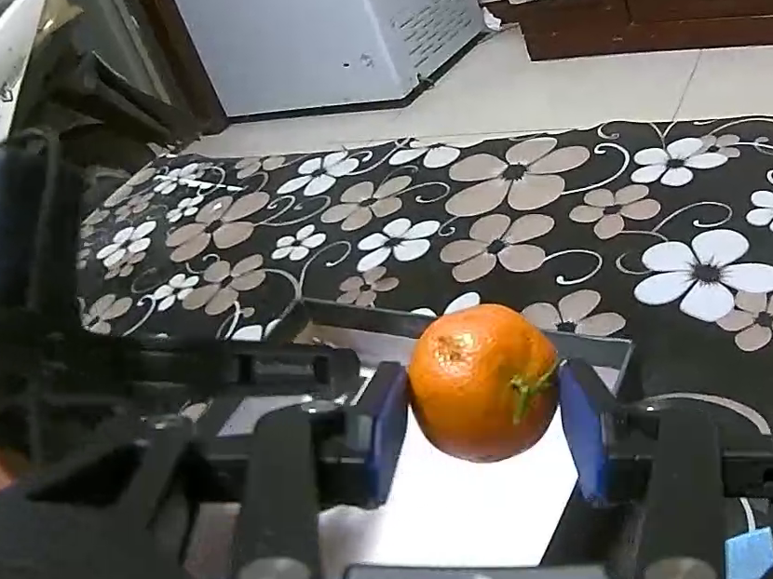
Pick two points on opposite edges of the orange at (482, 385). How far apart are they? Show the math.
Actual size ≈ 3.3 cm
Opposite edges: (482, 304), (482, 461)
Size in pixels = 461 − 304 = 157 px
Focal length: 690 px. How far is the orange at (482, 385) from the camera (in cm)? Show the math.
Distance from the camera = focal length × actual size ÷ size in pixels = 690 × 3.3 ÷ 157 = 14.5 cm
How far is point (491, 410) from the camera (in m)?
0.130
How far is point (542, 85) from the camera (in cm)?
180.7
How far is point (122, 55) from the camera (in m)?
2.184
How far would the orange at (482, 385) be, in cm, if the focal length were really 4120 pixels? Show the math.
Distance from the camera = focal length × actual size ÷ size in pixels = 4120 × 3.3 ÷ 157 = 86.6 cm
